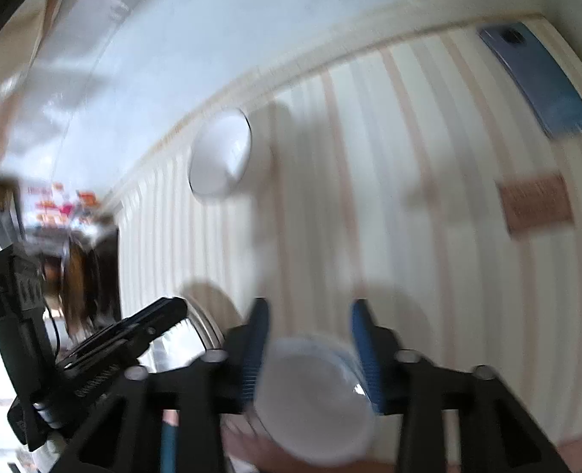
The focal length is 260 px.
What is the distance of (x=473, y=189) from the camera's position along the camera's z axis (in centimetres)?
18.4

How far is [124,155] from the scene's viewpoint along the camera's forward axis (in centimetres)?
42.8

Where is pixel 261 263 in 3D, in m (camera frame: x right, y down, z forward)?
(-0.035, 0.032, 0.308)

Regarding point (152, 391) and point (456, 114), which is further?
point (456, 114)

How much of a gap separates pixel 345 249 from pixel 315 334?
0.093 m

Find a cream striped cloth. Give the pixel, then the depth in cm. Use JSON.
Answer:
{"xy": [397, 161], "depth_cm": 22.7}

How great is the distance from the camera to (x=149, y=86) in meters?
0.277

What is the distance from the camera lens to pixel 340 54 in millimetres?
261

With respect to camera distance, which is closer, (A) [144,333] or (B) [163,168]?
(A) [144,333]

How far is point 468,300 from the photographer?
18.0cm

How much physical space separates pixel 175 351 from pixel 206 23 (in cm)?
46.0

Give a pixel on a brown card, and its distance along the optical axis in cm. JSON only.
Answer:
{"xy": [533, 204], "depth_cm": 15.0}

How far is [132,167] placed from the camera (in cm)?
47.9

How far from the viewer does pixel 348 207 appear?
25.2cm

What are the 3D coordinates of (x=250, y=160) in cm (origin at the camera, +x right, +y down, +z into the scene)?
(-4.1, -7.6, 25.8)

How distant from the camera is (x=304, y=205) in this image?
281mm

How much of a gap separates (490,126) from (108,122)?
1.650 feet

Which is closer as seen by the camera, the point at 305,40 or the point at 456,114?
the point at 456,114

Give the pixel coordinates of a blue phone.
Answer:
(538, 84)

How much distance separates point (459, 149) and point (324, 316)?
207mm
